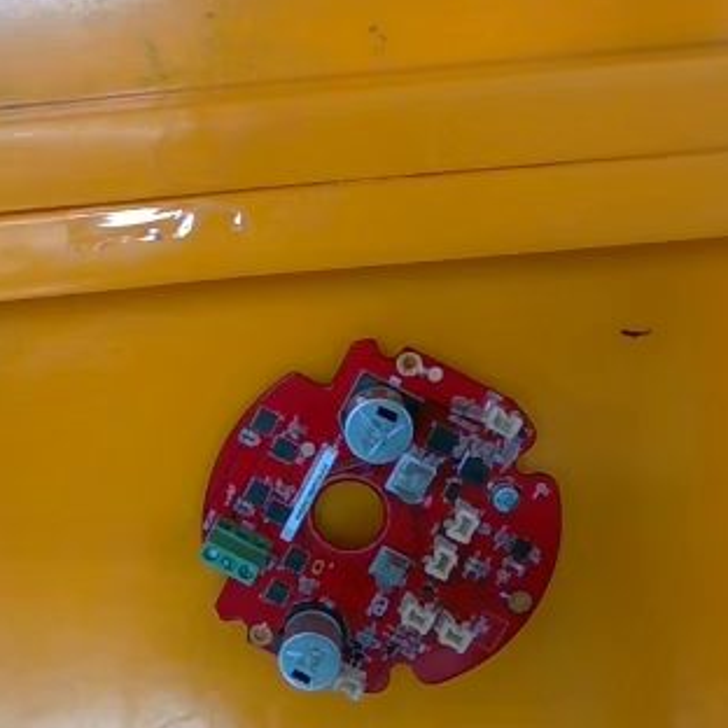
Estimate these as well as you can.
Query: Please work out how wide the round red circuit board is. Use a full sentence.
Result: The physical width of the round red circuit board comes out to 9.1 cm.
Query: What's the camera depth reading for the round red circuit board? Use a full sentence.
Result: The round red circuit board sits 23.5 cm from the camera.
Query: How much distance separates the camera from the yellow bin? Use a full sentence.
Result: From the viewpoint of this photo, the yellow bin is 21.2 cm away.
